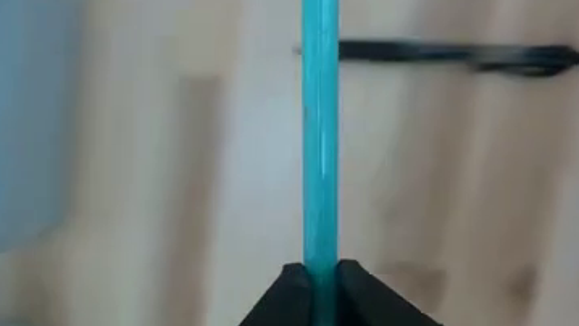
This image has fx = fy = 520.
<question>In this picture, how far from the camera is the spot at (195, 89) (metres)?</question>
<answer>0.294</answer>
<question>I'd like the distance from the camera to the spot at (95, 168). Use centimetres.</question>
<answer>30.8</answer>
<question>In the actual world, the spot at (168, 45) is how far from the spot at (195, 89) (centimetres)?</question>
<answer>2.9</answer>
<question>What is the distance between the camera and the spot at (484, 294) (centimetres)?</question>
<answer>26.9</answer>
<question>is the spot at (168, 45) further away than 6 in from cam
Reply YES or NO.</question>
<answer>YES</answer>
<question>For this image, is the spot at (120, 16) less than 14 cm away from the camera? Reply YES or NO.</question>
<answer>NO</answer>
